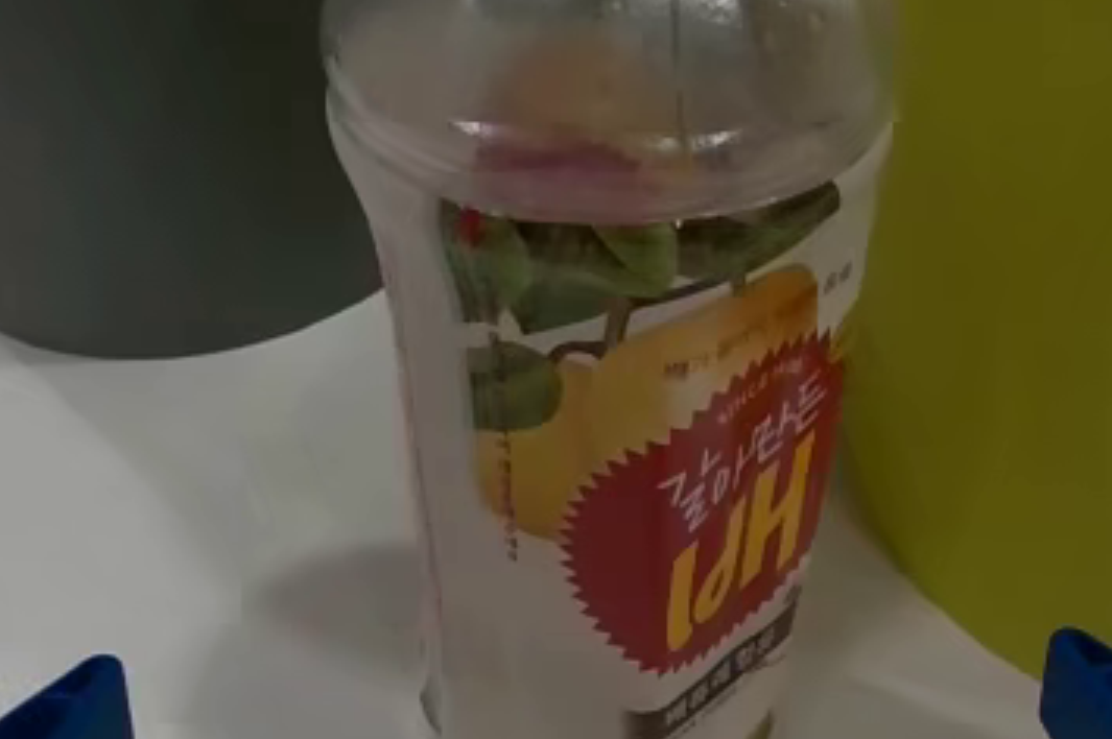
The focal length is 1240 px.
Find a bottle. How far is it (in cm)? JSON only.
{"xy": [609, 67], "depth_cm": 11.9}
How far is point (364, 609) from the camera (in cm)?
25.8
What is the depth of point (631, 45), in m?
0.119
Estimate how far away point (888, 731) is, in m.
0.236
